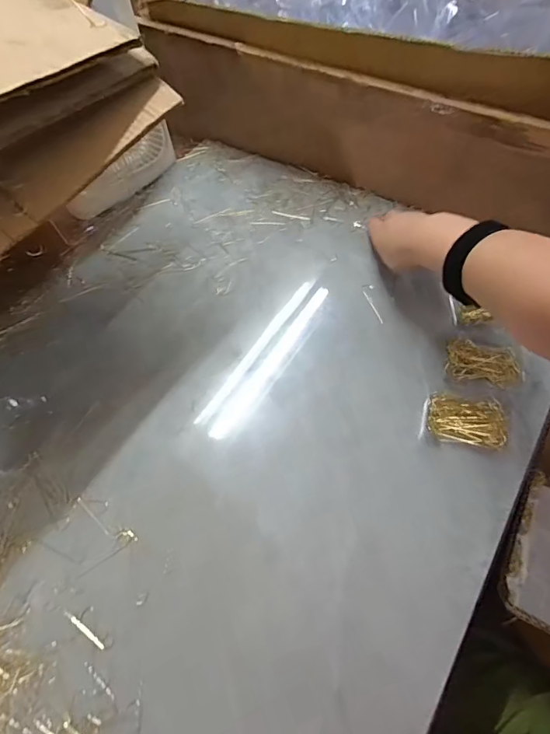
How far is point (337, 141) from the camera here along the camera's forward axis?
61.3 centimetres

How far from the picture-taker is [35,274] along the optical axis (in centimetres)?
60.3

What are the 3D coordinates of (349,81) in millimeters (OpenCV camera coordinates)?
(90, -344, 535)

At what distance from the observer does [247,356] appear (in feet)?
1.689

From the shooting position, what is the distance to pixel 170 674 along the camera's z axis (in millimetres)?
351

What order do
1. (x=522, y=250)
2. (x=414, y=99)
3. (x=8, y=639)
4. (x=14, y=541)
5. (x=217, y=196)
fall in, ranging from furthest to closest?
(x=217, y=196), (x=414, y=99), (x=14, y=541), (x=8, y=639), (x=522, y=250)

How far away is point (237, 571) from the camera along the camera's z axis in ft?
1.278

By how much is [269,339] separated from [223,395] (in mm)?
87

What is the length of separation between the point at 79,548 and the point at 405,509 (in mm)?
300

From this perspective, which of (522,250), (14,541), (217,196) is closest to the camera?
(522,250)

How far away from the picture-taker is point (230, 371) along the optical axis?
1.667 ft

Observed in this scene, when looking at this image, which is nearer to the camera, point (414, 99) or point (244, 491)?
point (244, 491)

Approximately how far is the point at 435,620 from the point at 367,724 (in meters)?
0.091

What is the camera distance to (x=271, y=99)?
620mm

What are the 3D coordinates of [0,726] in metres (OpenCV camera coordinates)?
(-0.210, 0.274, 0.339)

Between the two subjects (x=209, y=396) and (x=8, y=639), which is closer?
(x=8, y=639)

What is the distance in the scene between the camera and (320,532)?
40.5 cm

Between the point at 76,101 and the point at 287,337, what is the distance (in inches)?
11.79

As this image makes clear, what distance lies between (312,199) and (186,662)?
1.879ft

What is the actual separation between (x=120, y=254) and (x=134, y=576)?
1.325 ft

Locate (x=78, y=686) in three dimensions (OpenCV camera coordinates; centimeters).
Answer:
(-15.4, 25.1, 35.0)

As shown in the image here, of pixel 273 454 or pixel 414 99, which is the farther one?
pixel 414 99

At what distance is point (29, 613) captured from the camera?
0.381 meters
